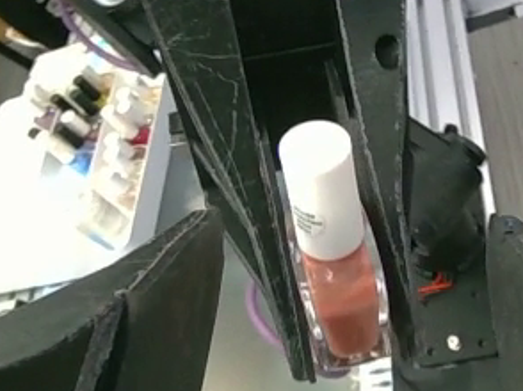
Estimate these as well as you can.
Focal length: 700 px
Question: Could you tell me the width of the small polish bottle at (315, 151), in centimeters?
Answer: Probably around 1.6 cm.

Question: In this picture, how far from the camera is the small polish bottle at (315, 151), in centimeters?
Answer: It's roughly 14.4 cm from the lens.

